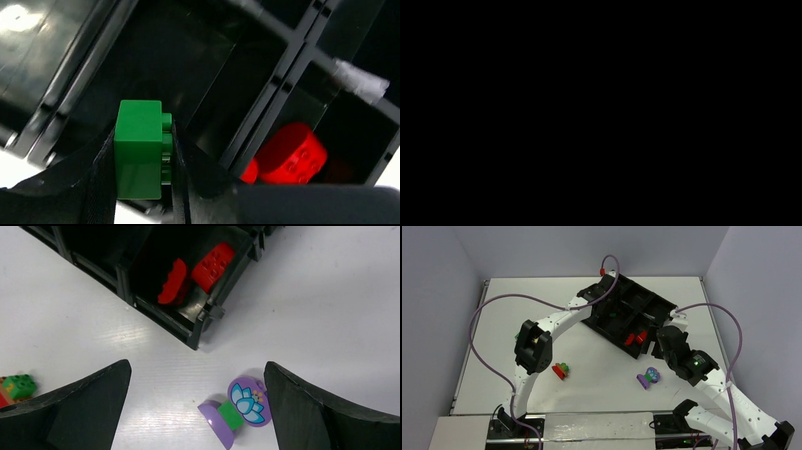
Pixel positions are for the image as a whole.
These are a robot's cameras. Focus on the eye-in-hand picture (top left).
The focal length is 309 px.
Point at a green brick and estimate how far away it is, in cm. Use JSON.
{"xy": [140, 149], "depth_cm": 12.1}
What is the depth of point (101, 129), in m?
0.266
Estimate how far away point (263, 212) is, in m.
0.033
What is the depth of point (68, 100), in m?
0.181
